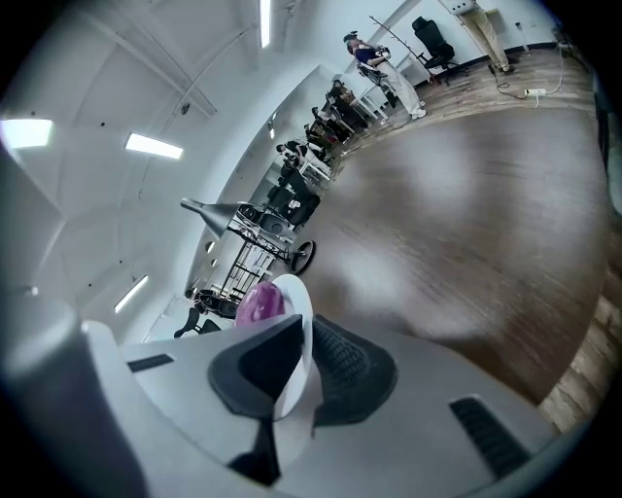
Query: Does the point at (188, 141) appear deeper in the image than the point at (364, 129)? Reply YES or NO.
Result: NO.
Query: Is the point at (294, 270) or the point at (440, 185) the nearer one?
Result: The point at (440, 185) is the nearer one.
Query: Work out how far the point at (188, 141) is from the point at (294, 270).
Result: roughly 14.0 ft
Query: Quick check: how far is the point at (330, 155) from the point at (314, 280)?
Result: approx 16.6 ft
